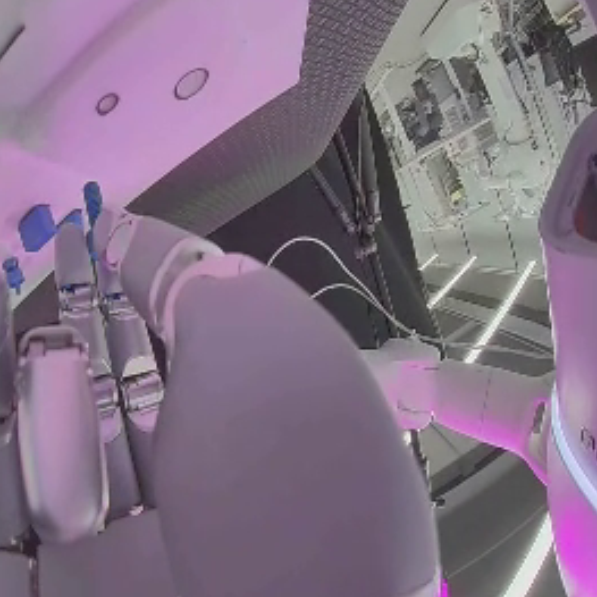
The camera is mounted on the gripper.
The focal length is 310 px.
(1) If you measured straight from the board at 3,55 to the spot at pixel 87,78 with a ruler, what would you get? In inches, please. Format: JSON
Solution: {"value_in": 2.2}
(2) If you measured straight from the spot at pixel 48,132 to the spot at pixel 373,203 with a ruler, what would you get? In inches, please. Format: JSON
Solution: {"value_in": 26.2}
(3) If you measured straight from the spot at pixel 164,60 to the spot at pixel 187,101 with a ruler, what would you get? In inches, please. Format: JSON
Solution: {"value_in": 1.8}
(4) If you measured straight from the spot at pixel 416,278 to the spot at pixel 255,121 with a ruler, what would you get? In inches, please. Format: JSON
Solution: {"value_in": 55.0}
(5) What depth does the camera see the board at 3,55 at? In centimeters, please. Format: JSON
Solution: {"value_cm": 4.7}
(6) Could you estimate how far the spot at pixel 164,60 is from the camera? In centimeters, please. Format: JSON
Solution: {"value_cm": 12.4}
